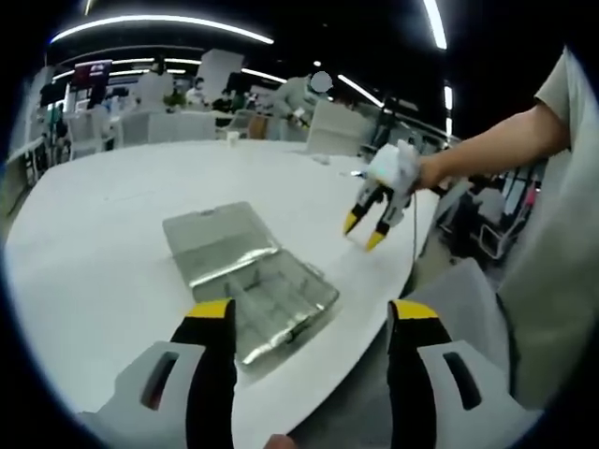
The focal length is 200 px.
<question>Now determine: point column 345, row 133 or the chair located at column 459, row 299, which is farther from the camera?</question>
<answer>Point column 345, row 133.</answer>
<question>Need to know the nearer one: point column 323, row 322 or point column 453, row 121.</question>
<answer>Point column 323, row 322.</answer>
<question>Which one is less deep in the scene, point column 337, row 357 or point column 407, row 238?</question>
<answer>Point column 337, row 357.</answer>
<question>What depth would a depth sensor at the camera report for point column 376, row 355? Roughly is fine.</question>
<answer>23 cm.</answer>
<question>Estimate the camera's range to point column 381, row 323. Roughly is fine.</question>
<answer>28 cm.</answer>
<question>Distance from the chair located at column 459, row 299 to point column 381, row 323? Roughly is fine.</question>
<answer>13 cm.</answer>
